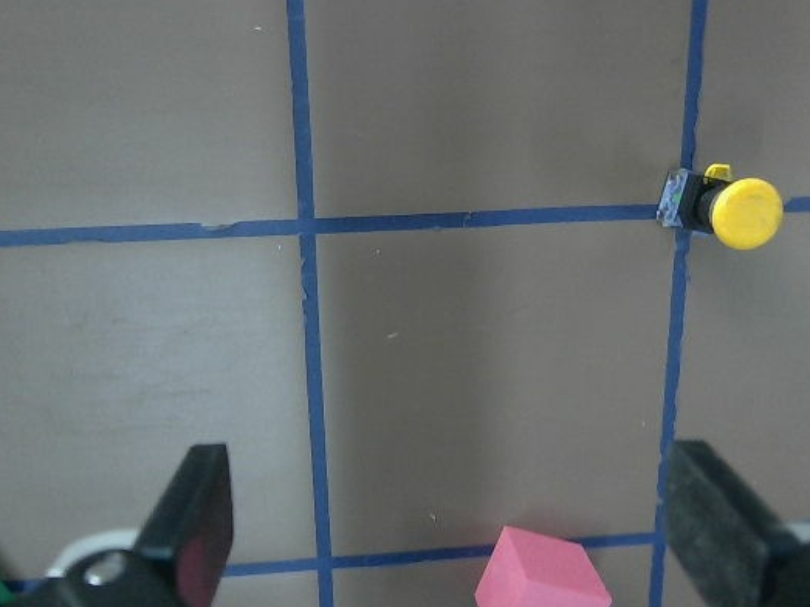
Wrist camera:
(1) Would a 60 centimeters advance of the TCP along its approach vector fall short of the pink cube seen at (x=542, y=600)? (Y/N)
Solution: N
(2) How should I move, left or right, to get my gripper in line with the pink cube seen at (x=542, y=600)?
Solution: right
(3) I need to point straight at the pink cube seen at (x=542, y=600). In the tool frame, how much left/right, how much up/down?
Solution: 7.4 centimeters to the right, then 21.5 centimeters down
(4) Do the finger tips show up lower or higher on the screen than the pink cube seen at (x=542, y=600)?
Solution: higher
